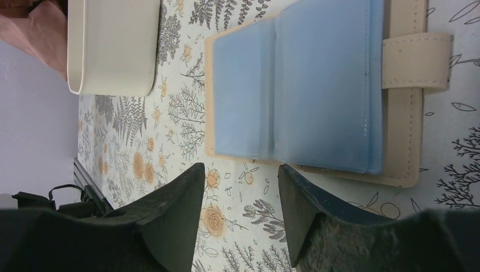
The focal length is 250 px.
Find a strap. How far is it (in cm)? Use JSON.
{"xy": [415, 52], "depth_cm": 9.8}
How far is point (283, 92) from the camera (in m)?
0.154
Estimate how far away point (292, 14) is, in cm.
14.3
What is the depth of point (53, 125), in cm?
68.3
